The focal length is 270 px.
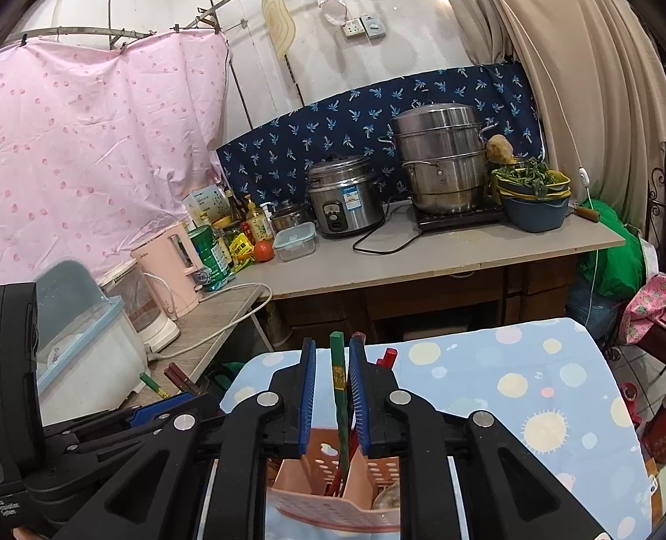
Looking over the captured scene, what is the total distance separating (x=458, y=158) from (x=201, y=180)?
41.64 inches

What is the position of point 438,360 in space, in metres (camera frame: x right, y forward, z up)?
(0.169, 0.397, -0.145)

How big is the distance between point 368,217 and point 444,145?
36.0 centimetres

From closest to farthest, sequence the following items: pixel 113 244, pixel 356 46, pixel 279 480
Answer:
pixel 279 480, pixel 113 244, pixel 356 46

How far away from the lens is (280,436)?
0.063 meters

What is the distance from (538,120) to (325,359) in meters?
1.127

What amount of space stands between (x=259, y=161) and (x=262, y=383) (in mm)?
1014

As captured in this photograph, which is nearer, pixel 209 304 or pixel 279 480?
pixel 279 480

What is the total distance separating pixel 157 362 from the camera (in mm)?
508

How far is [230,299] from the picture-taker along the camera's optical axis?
0.699m

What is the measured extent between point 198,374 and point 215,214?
0.856 meters

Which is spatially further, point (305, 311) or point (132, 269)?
point (305, 311)

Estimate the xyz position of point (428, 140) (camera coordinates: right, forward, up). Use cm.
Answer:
(26.5, 66.0, 36.2)

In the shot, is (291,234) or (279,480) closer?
(279,480)

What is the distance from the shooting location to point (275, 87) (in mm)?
1056

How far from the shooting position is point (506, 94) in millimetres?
729

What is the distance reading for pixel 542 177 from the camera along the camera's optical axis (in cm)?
51.2

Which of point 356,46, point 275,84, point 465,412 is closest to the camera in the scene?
point 465,412

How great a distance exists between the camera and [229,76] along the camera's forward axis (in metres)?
1.048

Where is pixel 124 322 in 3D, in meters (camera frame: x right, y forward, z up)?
(-0.410, 0.412, -0.099)

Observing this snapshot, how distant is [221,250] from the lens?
0.879 m

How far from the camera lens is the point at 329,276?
28.10 inches

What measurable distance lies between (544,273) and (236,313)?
34.08 inches
